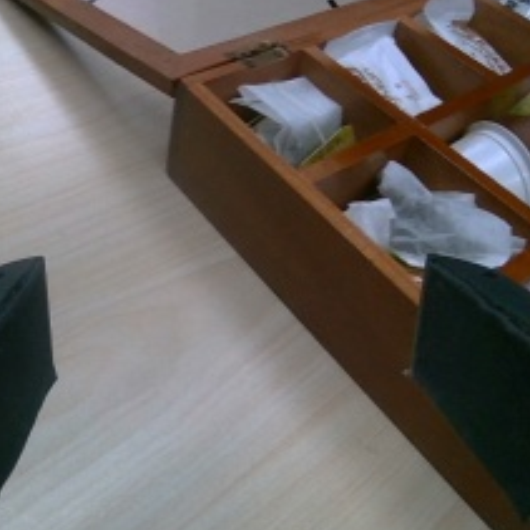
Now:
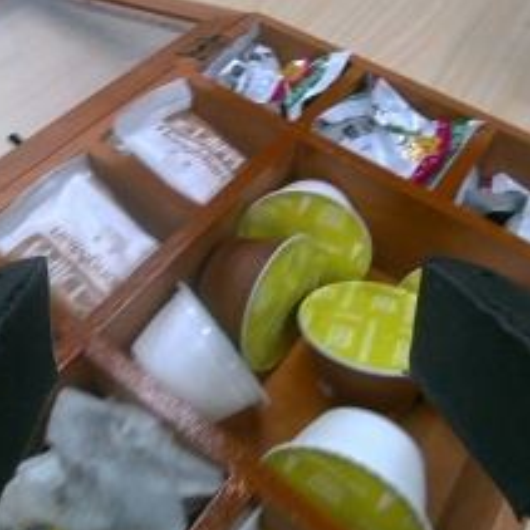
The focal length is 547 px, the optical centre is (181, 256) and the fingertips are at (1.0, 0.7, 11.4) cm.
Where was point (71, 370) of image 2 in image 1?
[396, 150]
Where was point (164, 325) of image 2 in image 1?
[468, 144]
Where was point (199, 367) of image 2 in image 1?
[504, 173]
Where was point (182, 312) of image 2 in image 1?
[484, 137]
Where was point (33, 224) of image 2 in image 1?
[352, 60]
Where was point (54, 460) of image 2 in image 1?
[386, 201]
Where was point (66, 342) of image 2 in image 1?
[400, 126]
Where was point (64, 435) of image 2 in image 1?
[396, 186]
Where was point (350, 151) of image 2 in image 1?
out of view
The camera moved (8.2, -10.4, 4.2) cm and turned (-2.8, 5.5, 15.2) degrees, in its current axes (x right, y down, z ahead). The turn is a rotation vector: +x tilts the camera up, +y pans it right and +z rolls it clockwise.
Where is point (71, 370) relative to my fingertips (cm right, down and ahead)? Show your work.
Match in image 1: (396, 150)
Lens distortion: small
With the camera's turn undone = (396, 150) rotated by (2.8, -5.5, -15.2) degrees = (303, 81)
Disparity in y = 81 - 370 = -289 px
Pixels from centre = 81 - 256 = -175 px
Depth = (focal length * move down - pixels from centre * move ahead) / disparity = (547 * (-10.4) - (-175) * 4.2) / (-289) = (-5688.8 - (-735)) / (-289) = -4953.8 / (-289) = 17.1 cm
Right of the camera = (x - centre x) * depth / focal length = (71 - 181) * 17.1 / 547 = -3.4 cm
Down from the camera = (y - centre y) * depth / focal length = (370 - 256) * 17.1 / 547 = 3.6 cm
From the fingertips = (right, down, depth) - fingertips = (-3.4, 3.6, 17.1) - (1.0, 0.7, 11.4) = (-4.4, 2.9, 5.7) cm
Between the fingers? no
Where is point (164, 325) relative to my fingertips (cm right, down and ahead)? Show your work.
Match in image 1: (468, 144)
Lens distortion: small
With the camera's turn undone = (468, 144) rotated by (2.8, -5.5, -15.2) degrees = (367, 58)
Disparity in y = 58 - 325 = -267 px
Pixels from centre = 58 - 256 = -198 px
Depth = (focal length * move down - pixels from centre * move ahead) / disparity = (547 * (-10.4) - (-198) * 4.2) / (-267) = (-5688.8 - (-831.6)) / (-267) = -4857.2 / (-267) = 18.2 cm
Right of the camera = (x - centre x) * depth / focal length = (164 - 181) * 18.2 / 547 = -0.6 cm
Down from the camera = (y - centre y) * depth / focal length = (325 - 256) * 18.2 / 547 = 2.3 cm
From the fingertips = (right, down, depth) - fingertips = (-0.6, 2.3, 18.2) - (1.0, 0.7, 11.4) = (-1.6, 1.6, 6.8) cm
Between the fingers? no
